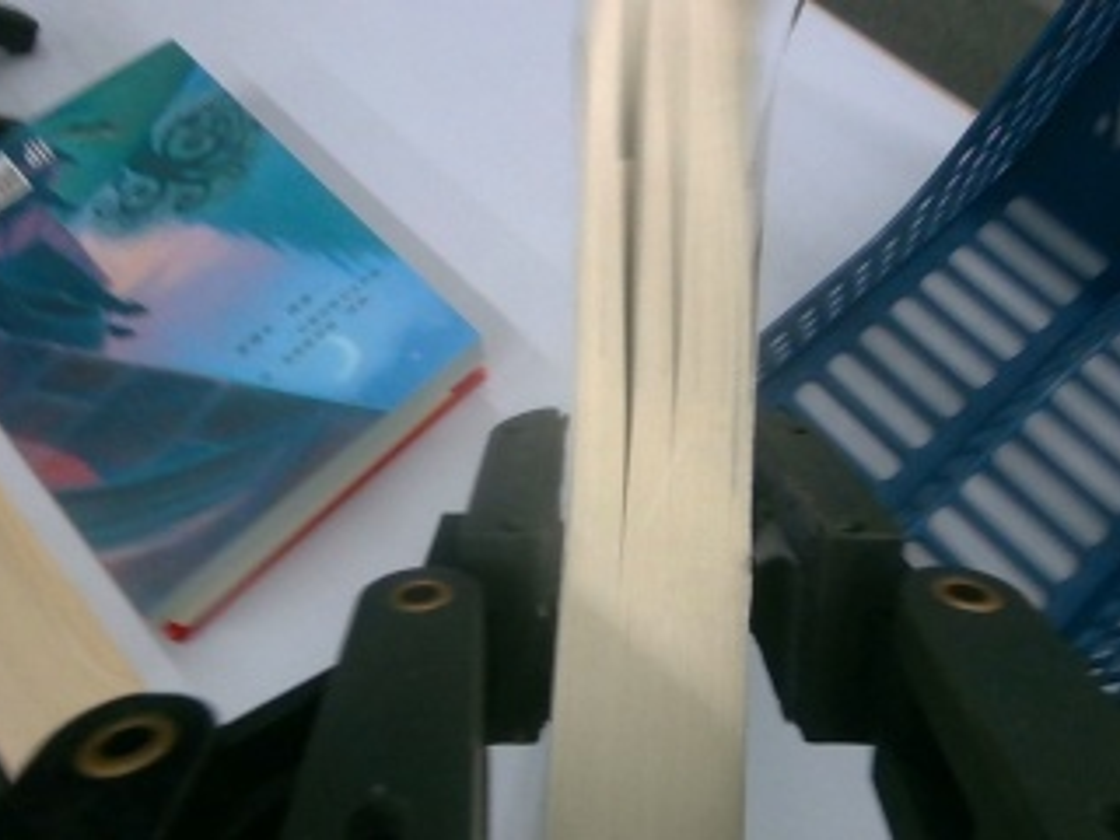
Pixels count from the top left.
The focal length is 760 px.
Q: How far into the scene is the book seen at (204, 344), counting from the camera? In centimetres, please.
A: About 32.1 cm.
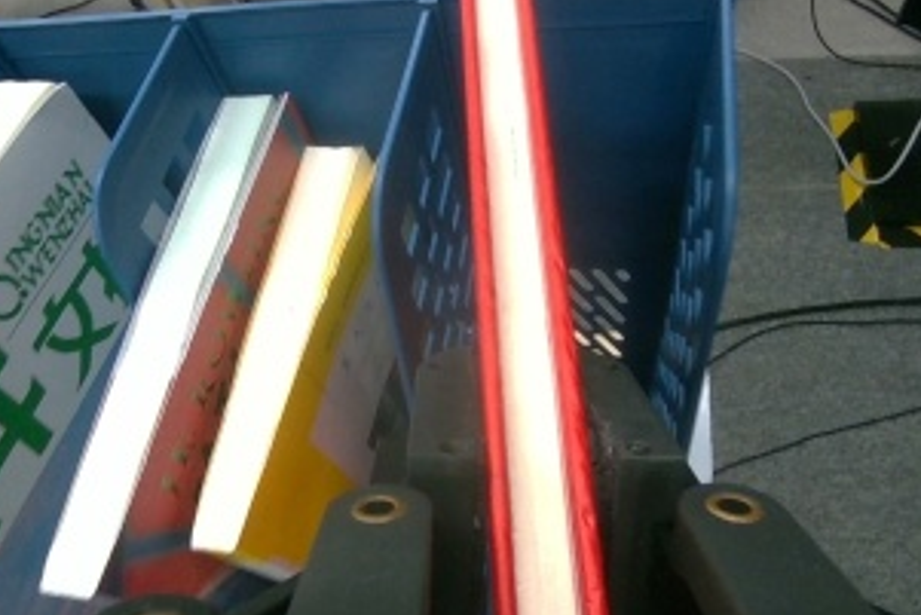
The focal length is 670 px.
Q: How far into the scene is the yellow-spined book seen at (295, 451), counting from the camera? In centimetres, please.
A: About 20.3 cm.
